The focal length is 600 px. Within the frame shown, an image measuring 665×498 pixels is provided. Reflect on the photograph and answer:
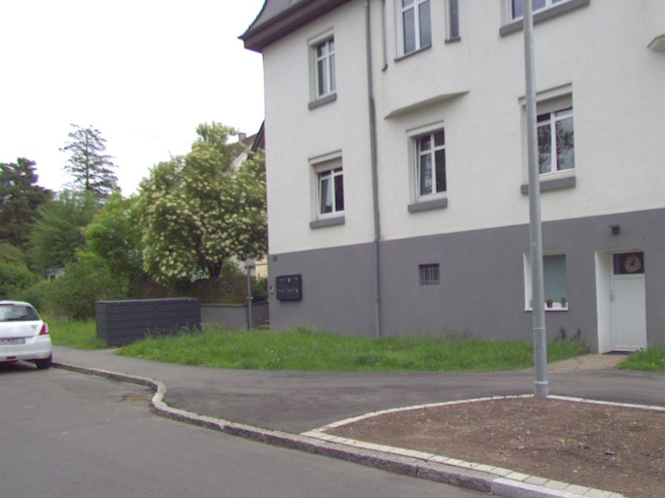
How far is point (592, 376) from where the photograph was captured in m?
7.82

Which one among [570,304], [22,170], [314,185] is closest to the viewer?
[570,304]

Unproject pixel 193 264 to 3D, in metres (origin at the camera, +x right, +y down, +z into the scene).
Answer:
(-4.77, 0.55, 21.65)

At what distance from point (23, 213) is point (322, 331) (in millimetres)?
68230

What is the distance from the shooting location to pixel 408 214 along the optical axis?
578 inches

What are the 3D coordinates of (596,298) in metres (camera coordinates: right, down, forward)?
(4.96, 0.89, 10.84)

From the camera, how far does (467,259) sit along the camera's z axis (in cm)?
1315

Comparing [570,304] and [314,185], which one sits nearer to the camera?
[570,304]

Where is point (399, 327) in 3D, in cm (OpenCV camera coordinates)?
(166, 188, 1475)

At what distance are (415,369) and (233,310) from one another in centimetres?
1175

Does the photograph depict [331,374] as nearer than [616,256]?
Yes

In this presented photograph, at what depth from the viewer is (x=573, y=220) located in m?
11.3

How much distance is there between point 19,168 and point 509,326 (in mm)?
78349

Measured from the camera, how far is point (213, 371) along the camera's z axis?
10.8 meters

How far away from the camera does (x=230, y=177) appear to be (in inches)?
971

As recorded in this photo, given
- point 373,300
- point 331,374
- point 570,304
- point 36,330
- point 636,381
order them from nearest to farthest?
point 636,381 < point 331,374 < point 570,304 < point 36,330 < point 373,300

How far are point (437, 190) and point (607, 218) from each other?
22.3 feet

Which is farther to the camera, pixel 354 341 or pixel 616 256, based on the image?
pixel 354 341

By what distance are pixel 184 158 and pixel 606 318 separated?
15.5 m

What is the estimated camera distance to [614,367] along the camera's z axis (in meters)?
8.38

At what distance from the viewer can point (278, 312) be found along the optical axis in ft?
61.5

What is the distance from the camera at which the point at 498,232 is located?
12.6m

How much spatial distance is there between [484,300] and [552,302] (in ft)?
5.01
